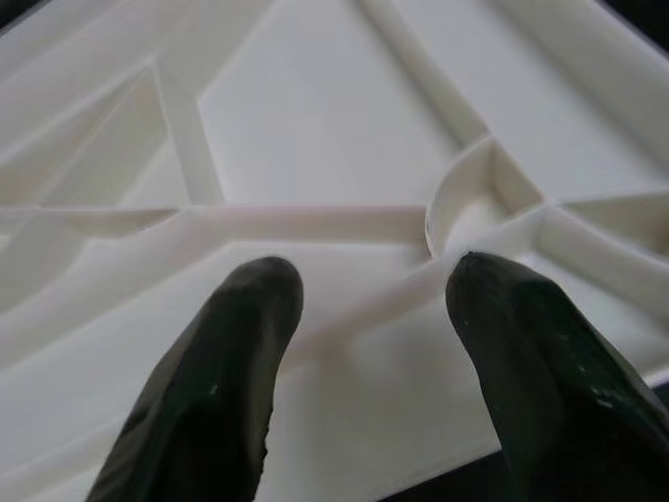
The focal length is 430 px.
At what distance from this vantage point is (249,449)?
0.214ft

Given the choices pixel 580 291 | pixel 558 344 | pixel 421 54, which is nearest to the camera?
pixel 558 344

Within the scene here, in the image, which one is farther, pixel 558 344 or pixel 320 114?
pixel 320 114

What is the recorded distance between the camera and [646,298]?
10.3 centimetres

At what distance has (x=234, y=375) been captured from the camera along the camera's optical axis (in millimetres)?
62

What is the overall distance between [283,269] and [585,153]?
0.091 metres

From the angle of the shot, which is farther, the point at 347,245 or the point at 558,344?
the point at 347,245

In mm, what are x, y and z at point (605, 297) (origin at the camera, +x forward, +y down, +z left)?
(108, 12, -68)

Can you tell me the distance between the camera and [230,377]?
0.202ft

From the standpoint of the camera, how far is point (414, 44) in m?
0.157

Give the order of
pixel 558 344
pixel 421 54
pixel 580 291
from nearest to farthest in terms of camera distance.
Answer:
1. pixel 558 344
2. pixel 580 291
3. pixel 421 54

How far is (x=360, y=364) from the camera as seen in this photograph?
0.119 m

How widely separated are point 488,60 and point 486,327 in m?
0.104

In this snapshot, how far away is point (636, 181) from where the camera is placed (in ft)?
0.367

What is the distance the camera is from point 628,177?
11.3cm

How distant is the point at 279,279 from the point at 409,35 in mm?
121

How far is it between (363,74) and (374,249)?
2.96 inches

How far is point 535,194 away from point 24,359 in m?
0.205

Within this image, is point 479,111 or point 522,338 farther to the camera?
point 479,111

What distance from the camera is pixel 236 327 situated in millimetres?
68

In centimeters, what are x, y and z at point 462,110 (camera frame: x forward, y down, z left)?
(13.9, -4.5, -4.1)

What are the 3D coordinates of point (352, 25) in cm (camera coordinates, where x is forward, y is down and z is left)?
(18.0, -9.5, -0.6)
